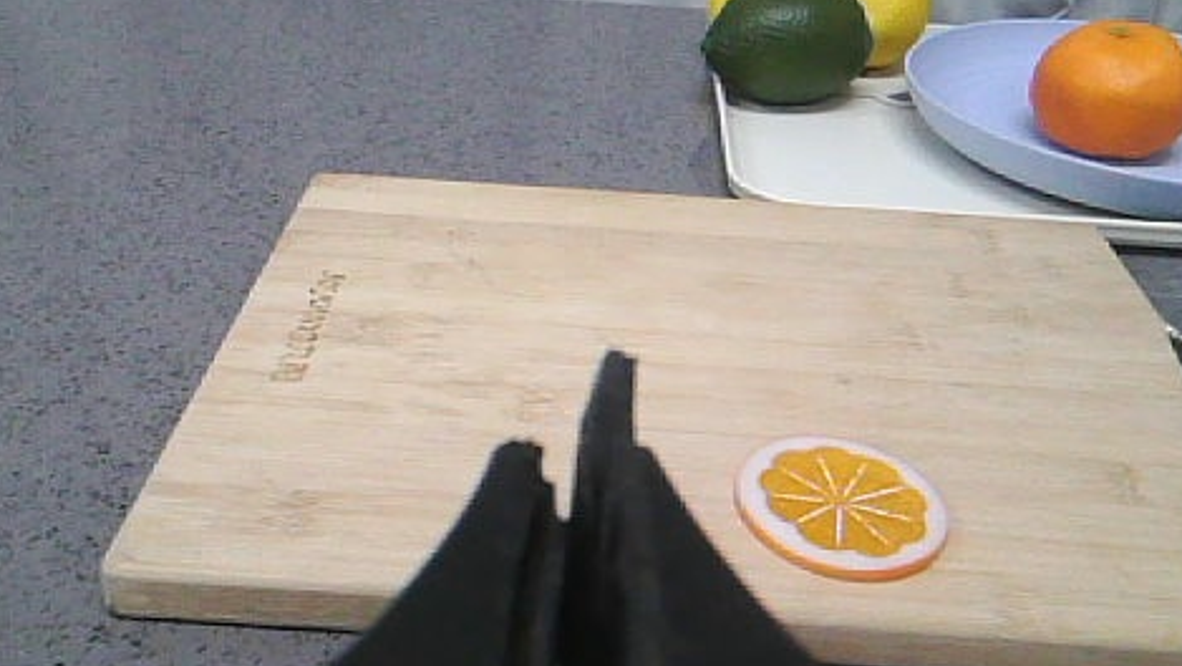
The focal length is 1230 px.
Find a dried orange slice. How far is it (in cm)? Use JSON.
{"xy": [827, 503], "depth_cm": 34.7}
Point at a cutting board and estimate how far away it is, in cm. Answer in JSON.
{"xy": [424, 321], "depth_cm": 42.5}
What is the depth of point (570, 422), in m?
0.38
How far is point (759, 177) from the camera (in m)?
0.58
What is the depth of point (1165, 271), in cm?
52.4
